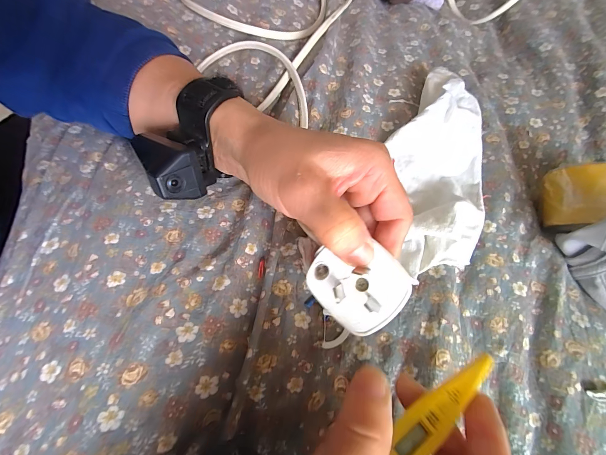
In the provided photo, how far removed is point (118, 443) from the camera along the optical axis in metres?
0.154

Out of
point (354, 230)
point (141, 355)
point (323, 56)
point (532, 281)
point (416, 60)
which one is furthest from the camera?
point (416, 60)

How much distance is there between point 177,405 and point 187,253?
3.64 inches

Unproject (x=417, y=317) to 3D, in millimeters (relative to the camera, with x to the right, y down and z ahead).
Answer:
(83, 65, 205)

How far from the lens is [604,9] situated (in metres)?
0.388

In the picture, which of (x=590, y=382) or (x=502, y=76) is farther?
(x=502, y=76)

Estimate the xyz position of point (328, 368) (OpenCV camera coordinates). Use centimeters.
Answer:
(1.7, 9.4, 18.9)

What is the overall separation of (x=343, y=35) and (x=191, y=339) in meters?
0.368

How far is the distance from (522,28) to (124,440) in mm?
571

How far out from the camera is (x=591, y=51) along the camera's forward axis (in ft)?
1.068

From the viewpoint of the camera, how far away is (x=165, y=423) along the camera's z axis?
0.159 m

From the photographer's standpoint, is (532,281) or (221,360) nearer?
(221,360)

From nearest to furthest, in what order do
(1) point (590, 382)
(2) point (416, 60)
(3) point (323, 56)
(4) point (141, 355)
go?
(4) point (141, 355) → (1) point (590, 382) → (3) point (323, 56) → (2) point (416, 60)

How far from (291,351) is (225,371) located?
0.042 meters

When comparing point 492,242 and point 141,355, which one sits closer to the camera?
point 141,355

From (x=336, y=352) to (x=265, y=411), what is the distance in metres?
0.056

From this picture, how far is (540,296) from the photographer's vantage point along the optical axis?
0.223 metres

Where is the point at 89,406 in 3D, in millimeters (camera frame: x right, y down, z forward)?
(-121, 101, 161)

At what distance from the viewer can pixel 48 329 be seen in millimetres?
182

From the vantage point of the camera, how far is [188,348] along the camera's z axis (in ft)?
0.567

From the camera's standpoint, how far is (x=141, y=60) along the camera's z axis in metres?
0.226

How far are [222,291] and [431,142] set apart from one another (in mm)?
227

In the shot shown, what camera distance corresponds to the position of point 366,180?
16.1 cm
